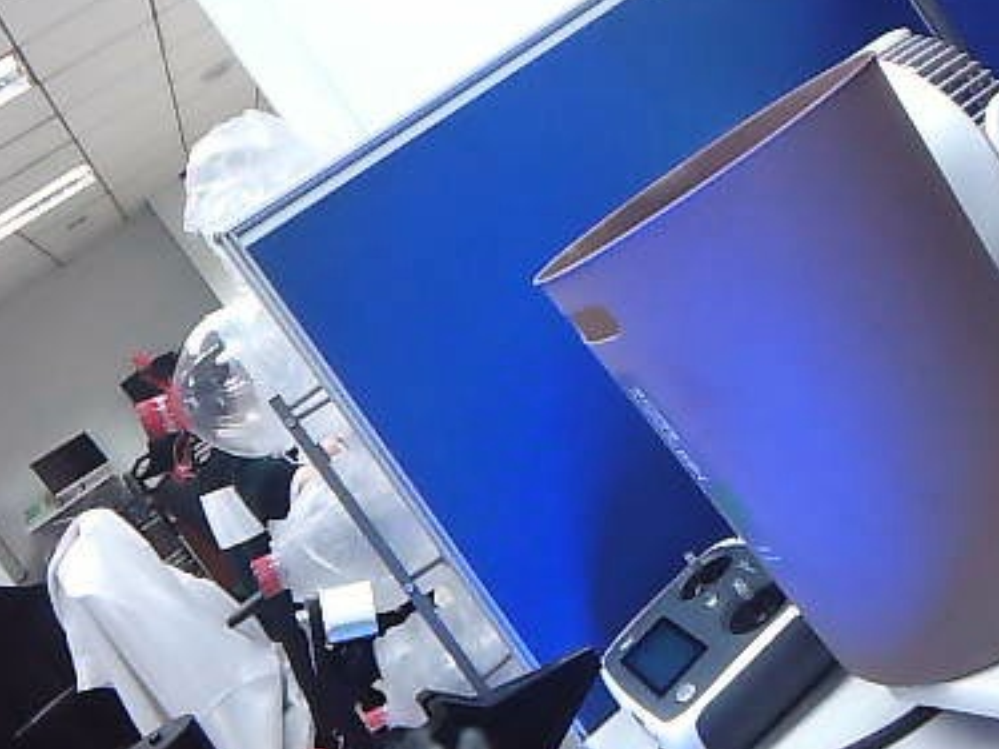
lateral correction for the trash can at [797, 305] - right
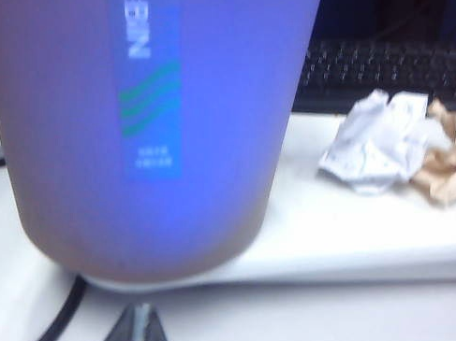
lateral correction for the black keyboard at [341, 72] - right
